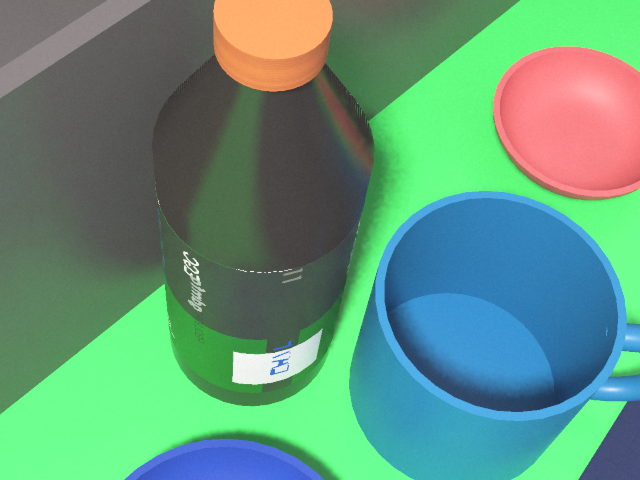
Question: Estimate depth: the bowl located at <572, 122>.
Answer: About 49.5 cm

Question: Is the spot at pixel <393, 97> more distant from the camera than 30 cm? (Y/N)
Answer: Y

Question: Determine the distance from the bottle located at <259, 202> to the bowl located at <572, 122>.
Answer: About 24.7 cm

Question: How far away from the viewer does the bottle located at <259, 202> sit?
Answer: About 29.3 cm

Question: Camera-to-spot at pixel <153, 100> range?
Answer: About 33.2 cm

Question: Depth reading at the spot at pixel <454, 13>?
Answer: About 47.8 cm

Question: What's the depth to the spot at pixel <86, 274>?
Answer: About 38.0 cm

